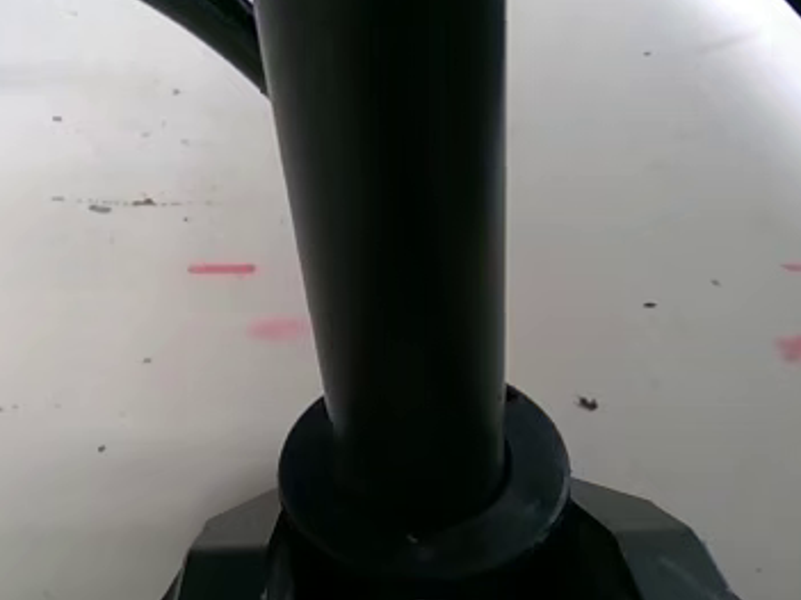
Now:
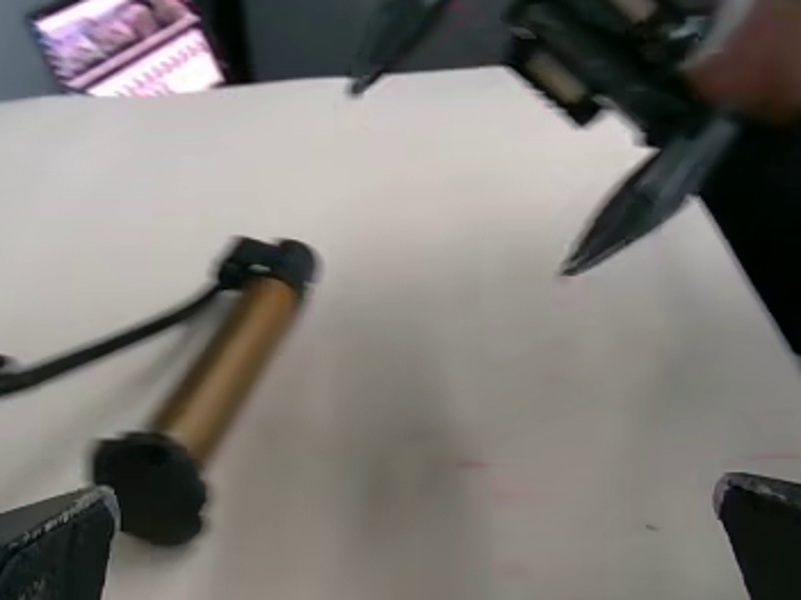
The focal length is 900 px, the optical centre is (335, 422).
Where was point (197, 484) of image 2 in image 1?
out of view
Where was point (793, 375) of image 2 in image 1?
out of view
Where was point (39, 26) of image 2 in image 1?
out of view
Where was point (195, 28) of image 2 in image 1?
out of view
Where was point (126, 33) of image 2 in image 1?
out of view
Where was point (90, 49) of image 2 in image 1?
out of view
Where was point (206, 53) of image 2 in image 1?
out of view
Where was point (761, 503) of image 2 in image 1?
on the gripper
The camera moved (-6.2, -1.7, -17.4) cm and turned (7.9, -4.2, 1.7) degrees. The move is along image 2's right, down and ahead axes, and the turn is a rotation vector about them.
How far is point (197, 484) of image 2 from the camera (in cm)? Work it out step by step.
Match in image 1: out of view, so can't triangulate
Depth: about 30.9 cm
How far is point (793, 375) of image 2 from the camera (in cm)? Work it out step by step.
Match in image 1: out of view, so can't triangulate
Depth: about 35.3 cm
